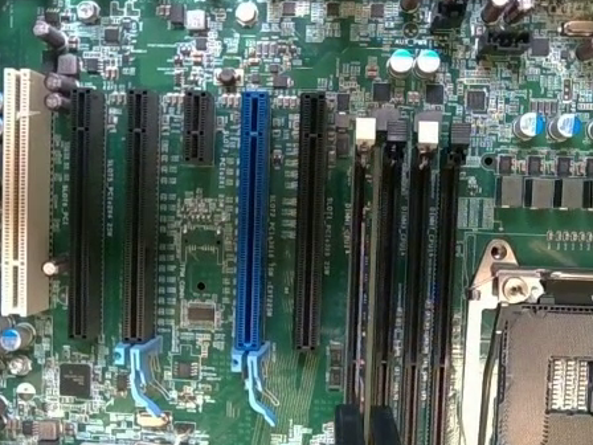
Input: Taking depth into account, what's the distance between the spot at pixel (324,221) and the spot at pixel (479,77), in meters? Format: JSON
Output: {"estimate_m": 0.076}
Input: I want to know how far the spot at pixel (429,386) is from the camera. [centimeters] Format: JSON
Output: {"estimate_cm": 18.6}
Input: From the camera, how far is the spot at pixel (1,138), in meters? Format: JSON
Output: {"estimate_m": 0.195}
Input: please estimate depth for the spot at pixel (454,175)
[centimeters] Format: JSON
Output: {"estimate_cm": 18.0}
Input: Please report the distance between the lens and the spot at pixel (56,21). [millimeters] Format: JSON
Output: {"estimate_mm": 195}
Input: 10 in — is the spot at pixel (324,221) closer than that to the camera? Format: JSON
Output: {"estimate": true}
